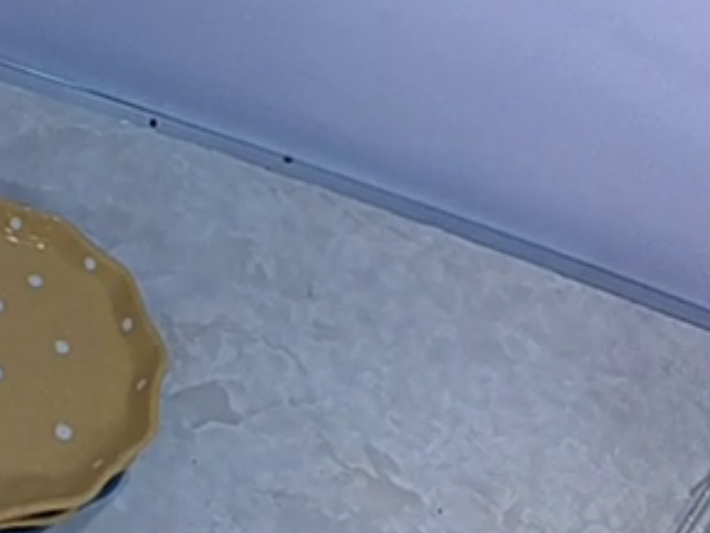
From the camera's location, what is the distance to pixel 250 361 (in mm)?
515

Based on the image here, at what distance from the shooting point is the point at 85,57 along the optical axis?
0.572 m

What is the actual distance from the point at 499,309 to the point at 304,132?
7.57 inches

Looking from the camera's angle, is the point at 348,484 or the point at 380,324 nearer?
the point at 348,484

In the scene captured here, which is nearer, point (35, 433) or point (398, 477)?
point (35, 433)

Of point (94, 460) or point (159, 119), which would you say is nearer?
point (94, 460)

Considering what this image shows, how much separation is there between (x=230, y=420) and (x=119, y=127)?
21.9 centimetres

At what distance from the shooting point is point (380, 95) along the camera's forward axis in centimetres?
59.8

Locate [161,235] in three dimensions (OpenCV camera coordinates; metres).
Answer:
(-0.121, -0.019, 0.536)

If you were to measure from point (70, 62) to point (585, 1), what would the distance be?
1.150 ft

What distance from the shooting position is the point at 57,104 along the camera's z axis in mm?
556

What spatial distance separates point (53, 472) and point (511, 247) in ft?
1.394

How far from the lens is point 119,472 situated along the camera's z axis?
0.388 metres

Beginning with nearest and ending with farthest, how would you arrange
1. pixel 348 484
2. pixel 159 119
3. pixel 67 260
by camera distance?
1. pixel 67 260
2. pixel 348 484
3. pixel 159 119

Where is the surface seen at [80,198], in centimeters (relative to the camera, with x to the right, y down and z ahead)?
(-17.1, -4.2, 52.3)

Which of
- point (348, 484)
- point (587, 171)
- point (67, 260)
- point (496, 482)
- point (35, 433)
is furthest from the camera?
point (587, 171)

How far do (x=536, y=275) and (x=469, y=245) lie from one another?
2.43 inches

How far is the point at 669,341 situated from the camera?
711 millimetres

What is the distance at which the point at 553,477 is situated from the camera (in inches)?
22.58

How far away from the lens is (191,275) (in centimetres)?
53.1

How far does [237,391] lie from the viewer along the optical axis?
50.1 centimetres

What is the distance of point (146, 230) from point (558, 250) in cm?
35.4

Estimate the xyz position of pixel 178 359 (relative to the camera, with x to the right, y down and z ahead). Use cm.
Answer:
(-10.1, 5.4, 49.4)
